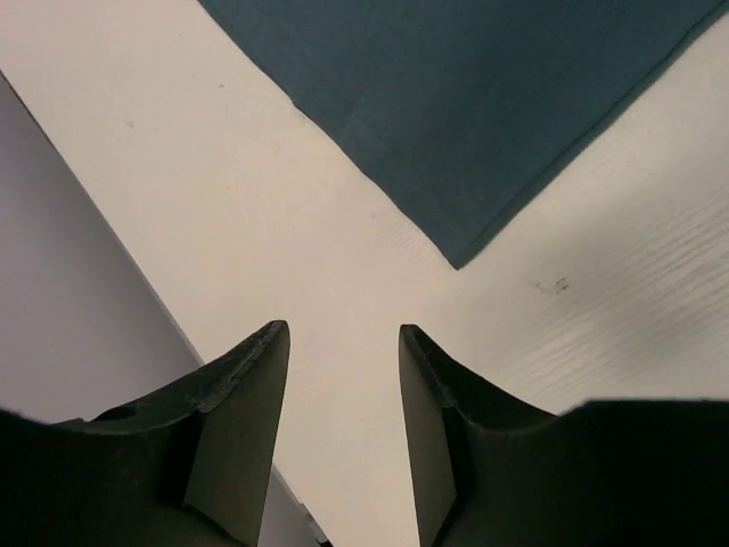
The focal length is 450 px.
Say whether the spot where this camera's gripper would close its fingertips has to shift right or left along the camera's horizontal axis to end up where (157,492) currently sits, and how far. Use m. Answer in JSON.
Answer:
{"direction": "left", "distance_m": 0.021}

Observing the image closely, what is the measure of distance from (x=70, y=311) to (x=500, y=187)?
1.302ft

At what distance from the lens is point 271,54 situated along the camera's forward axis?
0.282 metres

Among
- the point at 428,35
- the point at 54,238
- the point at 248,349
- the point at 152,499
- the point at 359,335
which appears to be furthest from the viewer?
the point at 54,238

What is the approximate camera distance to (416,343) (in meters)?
0.119

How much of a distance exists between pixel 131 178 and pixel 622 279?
1.232ft

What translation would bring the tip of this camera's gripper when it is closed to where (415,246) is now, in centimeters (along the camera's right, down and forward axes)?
(3.9, -3.8, 12.1)

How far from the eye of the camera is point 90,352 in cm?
40.4

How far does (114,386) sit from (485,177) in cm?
36.4

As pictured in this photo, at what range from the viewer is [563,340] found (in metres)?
0.243

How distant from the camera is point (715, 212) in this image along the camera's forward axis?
7.74 inches

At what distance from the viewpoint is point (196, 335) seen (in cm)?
39.4

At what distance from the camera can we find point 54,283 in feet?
1.375

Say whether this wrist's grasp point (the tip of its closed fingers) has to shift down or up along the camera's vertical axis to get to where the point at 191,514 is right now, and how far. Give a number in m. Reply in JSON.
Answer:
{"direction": "down", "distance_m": 0.020}

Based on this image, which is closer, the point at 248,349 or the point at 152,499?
the point at 152,499

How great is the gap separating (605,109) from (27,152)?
1.777 feet

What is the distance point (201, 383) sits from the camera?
9.1cm

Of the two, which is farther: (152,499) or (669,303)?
(669,303)

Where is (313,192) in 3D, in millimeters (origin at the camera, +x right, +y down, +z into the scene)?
(-30, -59, 296)

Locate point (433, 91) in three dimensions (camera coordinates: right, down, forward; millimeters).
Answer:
(40, -102, 240)

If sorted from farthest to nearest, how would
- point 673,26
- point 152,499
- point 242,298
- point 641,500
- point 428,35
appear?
1. point 242,298
2. point 428,35
3. point 673,26
4. point 152,499
5. point 641,500

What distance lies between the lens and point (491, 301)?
25.7 centimetres

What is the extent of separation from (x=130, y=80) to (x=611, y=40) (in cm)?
33.7

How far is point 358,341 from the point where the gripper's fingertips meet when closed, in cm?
16.2

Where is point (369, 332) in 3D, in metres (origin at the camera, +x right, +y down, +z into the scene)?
(0.007, 0.035, 0.303)

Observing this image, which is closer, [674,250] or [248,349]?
[248,349]

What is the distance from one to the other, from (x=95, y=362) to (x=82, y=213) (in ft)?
0.542
